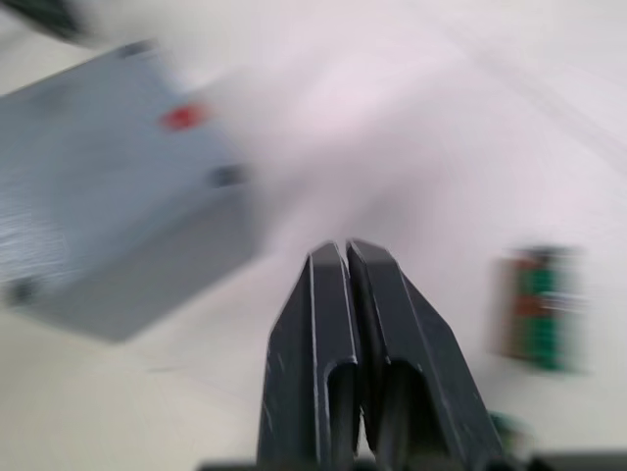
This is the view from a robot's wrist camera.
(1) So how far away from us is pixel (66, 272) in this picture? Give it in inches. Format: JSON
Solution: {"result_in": 4.0}
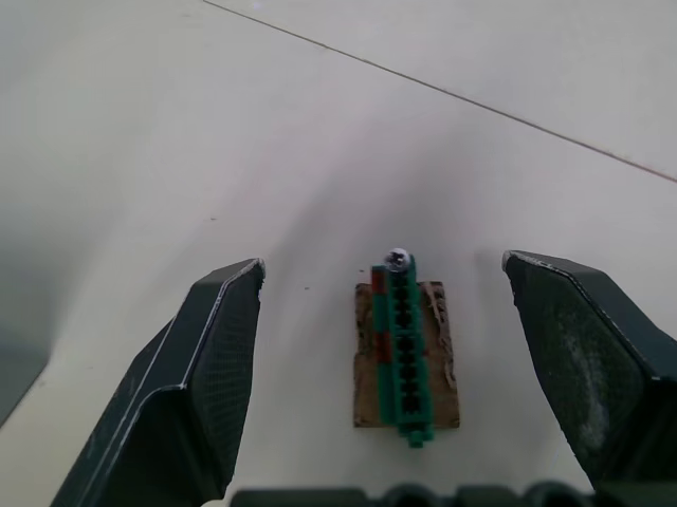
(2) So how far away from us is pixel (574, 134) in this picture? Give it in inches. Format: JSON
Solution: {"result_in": 5.8}
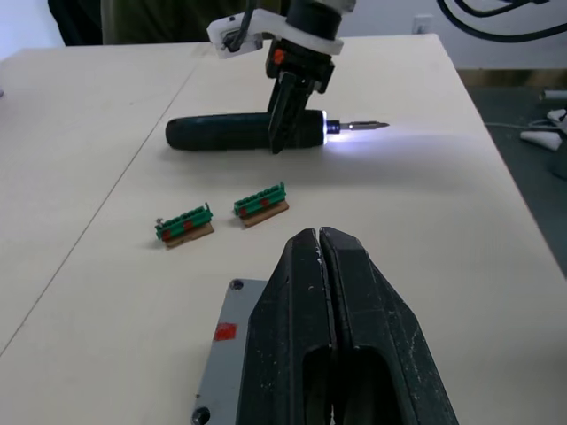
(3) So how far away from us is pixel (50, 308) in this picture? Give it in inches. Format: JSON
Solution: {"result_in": 9.5}
